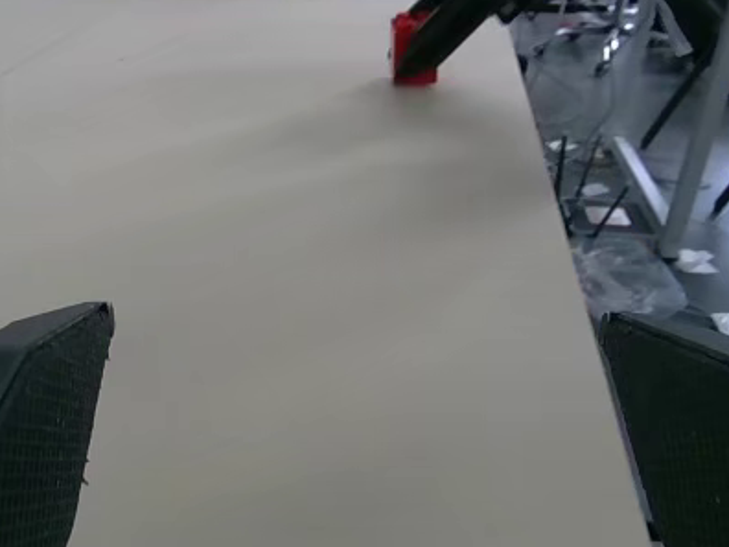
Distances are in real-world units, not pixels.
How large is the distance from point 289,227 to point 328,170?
0.226ft

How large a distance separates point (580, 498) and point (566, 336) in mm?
83

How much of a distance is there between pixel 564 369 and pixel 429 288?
0.226ft

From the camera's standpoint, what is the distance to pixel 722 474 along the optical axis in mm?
77

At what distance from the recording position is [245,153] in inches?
16.89

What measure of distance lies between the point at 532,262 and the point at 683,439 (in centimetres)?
24.9

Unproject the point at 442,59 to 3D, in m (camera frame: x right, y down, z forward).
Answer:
(0.054, -0.150, 0.516)

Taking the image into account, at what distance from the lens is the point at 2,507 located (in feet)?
0.211

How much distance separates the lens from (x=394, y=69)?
0.521 metres

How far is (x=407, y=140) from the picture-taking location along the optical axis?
0.442 meters

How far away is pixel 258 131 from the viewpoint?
457 mm

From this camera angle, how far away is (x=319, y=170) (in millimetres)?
409

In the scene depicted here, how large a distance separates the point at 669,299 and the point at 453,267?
1.358 m

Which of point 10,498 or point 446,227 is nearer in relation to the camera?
point 10,498

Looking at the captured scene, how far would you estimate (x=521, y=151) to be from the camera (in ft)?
1.406

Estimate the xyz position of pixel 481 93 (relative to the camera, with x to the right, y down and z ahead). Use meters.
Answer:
(0.080, -0.124, 0.510)

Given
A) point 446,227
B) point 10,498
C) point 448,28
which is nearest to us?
point 10,498

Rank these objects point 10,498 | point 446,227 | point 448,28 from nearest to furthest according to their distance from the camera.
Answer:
1. point 10,498
2. point 446,227
3. point 448,28

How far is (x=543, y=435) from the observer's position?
23.3cm

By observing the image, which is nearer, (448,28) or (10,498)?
(10,498)

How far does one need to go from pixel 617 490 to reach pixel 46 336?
0.182 m

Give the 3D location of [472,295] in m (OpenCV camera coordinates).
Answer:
(0.044, 0.009, 0.304)
